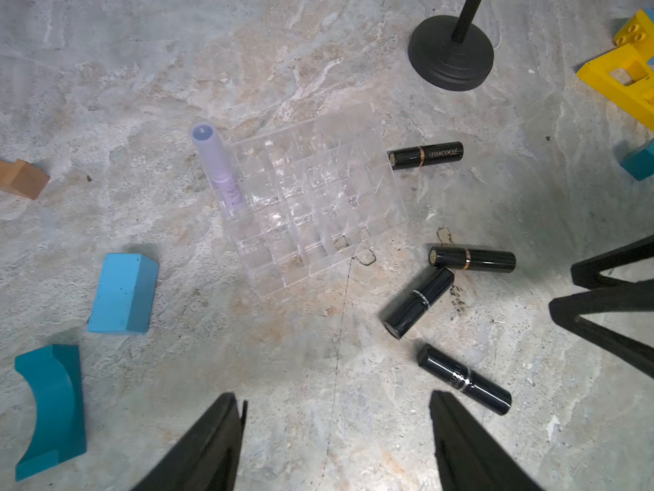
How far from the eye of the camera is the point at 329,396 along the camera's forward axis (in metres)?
0.23

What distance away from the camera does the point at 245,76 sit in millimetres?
332

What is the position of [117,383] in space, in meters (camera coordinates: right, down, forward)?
(-0.164, 0.101, 0.219)

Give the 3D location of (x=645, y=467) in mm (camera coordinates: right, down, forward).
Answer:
(270, 176, 220)

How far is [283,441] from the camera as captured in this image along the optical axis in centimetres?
21.3

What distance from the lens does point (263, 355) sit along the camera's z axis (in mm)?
232

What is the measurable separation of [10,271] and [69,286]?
0.05m

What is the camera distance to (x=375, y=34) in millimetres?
372

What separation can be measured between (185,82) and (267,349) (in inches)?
11.58

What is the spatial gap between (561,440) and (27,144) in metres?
0.56

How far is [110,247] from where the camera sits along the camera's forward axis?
0.26 metres

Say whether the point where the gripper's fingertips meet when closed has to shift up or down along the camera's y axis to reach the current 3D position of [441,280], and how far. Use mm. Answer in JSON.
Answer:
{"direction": "up", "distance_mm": 22}

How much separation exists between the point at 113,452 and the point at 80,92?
1.093 ft

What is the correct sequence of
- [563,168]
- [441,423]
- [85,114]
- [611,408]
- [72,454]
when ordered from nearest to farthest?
[441,423], [72,454], [611,408], [85,114], [563,168]

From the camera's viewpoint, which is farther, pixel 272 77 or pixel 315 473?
pixel 272 77

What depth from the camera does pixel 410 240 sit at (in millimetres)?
276

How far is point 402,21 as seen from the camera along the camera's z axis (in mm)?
385

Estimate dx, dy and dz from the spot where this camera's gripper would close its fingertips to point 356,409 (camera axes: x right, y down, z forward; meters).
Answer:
(0.021, 0.074, 0.128)

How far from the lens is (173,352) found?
229mm

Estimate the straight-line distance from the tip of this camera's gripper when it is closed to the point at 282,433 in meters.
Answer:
0.15

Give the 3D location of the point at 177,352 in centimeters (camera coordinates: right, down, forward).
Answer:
(-12.3, 8.2, 22.9)

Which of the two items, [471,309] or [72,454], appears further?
[471,309]

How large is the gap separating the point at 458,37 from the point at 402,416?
406mm

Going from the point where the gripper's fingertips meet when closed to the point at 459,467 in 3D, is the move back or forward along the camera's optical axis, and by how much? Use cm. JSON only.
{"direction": "back", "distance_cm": 2.3}

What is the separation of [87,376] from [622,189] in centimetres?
56.8

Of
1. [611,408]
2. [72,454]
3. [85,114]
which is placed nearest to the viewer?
[72,454]

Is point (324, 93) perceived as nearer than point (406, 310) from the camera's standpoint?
No
